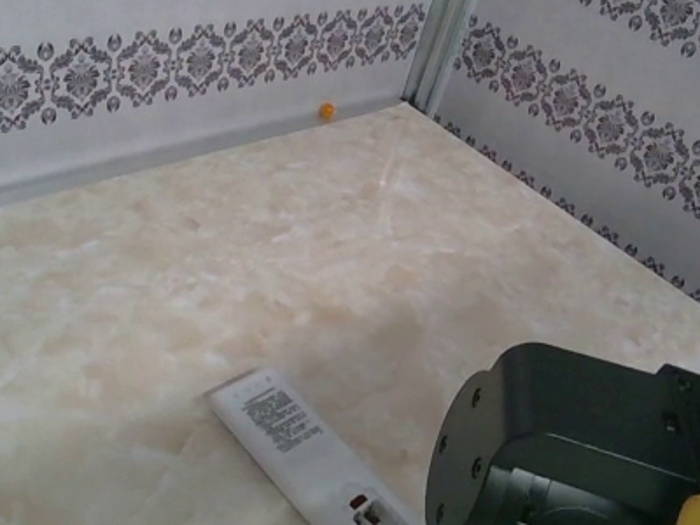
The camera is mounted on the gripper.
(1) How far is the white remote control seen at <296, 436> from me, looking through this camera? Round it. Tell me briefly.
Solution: About 41cm from the camera.
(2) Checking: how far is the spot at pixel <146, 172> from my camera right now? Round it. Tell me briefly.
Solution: 60cm, roughly.
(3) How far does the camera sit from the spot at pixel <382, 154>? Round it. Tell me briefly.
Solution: Roughly 73cm.
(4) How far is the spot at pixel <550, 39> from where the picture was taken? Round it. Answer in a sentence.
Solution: I'd estimate 77cm.
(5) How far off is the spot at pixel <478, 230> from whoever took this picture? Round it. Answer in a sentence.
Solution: It's roughly 67cm from the lens.
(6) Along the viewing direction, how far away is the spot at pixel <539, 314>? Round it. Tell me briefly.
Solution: Approximately 59cm.
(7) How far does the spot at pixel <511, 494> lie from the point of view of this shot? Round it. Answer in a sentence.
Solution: The camera is 19cm from the spot at pixel <511, 494>.
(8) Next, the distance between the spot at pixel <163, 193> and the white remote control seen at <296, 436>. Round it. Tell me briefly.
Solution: Straight line: 27cm.
